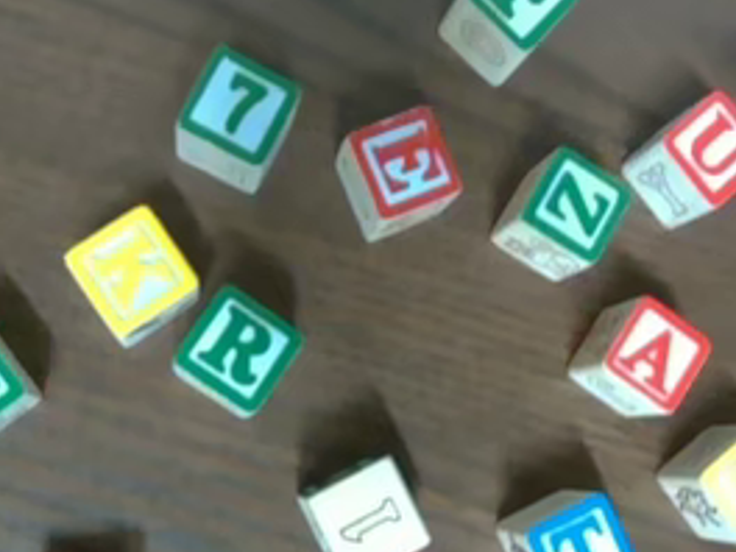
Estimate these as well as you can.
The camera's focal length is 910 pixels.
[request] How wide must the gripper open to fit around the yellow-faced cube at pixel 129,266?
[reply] 3 centimeters.
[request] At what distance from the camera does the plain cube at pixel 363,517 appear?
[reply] 28 centimeters.
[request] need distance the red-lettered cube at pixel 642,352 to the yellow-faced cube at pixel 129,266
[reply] 17 centimeters.
